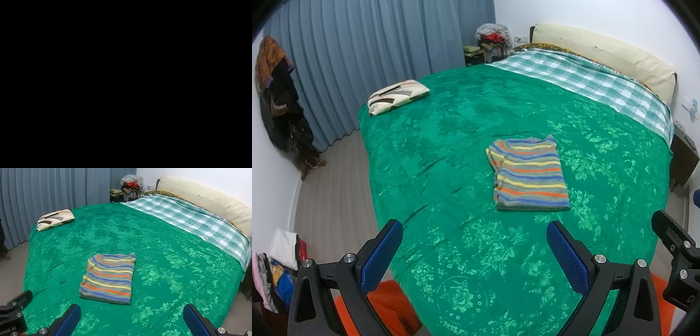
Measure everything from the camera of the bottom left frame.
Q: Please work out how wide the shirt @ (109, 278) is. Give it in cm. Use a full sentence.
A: The span of the shirt @ (109, 278) from edge to edge is 19.2 cm.
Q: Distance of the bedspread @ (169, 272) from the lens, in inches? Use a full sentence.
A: The bedspread @ (169, 272) sits 20.5 in from the camera.
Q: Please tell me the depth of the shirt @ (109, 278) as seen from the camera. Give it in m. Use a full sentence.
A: Relative to the camera, the shirt @ (109, 278) sits at a depth of 0.470 m.
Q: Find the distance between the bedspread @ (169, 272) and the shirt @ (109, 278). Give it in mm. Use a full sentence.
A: Going straight from the bedspread @ (169, 272) to the shirt @ (109, 278) covers 261 mm.
